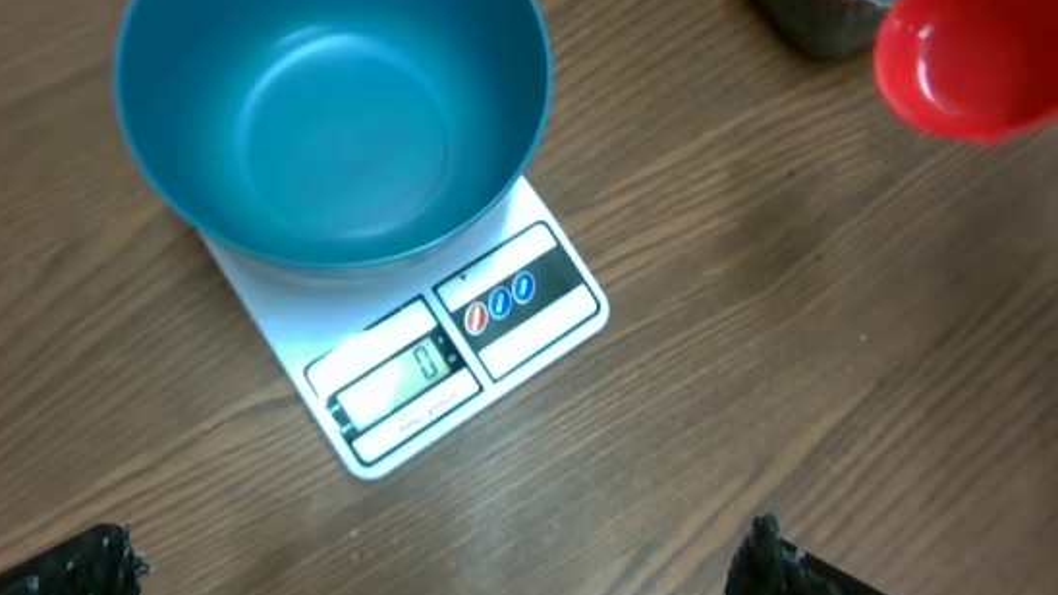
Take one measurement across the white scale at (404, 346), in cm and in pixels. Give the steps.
Physical span ≈ 15.1 cm
Edge pixels: (282, 366), (539, 201)
Span in the image = √((539 − 282)² + (366 − 201)²) = 305 px
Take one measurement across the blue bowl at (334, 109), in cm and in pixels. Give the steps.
Physical span ≈ 15.7 cm
Edge pixels: (124, 129), (543, 129)
Span in the image = 543 − 124 = 419 px
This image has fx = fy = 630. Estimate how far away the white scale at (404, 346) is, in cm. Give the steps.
Depth = focal length × physical span ÷ span in the image = 630 × 15.1 ÷ 305 = 31.2 cm
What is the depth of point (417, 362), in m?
0.30
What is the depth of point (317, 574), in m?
0.29
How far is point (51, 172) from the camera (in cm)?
33.3
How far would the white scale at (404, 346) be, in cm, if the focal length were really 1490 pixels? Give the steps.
Depth = focal length × physical span ÷ span in the image = 1490 × 15.1 ÷ 305 = 73.8 cm
